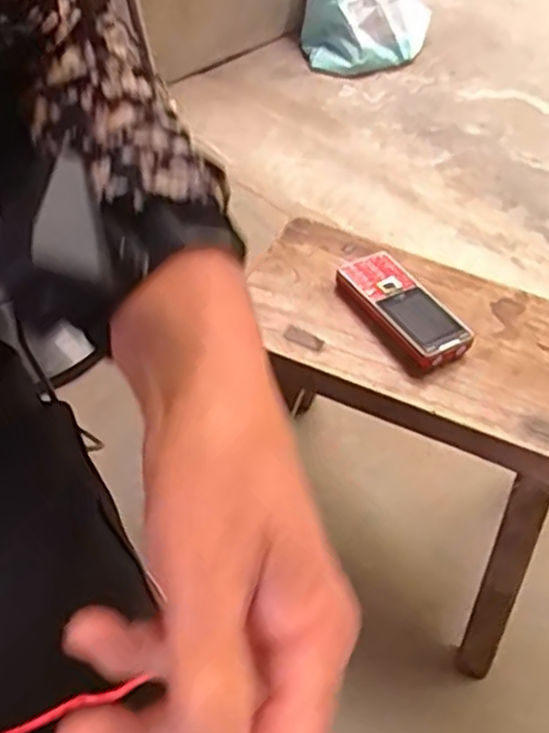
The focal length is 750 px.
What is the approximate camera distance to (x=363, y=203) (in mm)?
1419

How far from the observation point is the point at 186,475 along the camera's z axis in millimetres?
220

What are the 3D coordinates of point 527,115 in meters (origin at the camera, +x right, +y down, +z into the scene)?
(0.564, -0.560, 1.681)

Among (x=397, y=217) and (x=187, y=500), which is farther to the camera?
(x=397, y=217)

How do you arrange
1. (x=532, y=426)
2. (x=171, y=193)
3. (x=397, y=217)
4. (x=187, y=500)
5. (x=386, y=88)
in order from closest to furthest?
(x=187, y=500), (x=171, y=193), (x=532, y=426), (x=397, y=217), (x=386, y=88)

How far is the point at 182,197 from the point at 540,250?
1143mm

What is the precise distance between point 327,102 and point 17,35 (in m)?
1.381

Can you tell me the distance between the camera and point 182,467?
0.725ft

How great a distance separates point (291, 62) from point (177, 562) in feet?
5.290

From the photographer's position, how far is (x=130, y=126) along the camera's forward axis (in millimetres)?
304

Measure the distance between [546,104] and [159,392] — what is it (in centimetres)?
165.0

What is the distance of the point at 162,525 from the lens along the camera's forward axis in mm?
213

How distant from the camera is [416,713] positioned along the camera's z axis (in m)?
0.744

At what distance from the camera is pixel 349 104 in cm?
158.0

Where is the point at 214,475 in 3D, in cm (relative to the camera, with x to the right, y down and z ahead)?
(-1.8, 3.2, 21.9)

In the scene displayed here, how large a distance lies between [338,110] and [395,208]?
1.056ft

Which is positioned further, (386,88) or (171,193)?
(386,88)

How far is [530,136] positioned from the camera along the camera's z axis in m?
1.646

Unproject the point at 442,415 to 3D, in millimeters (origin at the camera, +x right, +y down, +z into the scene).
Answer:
(132, 38, 594)

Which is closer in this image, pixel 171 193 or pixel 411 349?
pixel 171 193

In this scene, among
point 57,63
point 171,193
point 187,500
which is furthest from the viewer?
point 57,63

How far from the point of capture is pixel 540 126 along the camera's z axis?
1.642 meters

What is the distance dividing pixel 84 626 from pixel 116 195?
15.6 cm
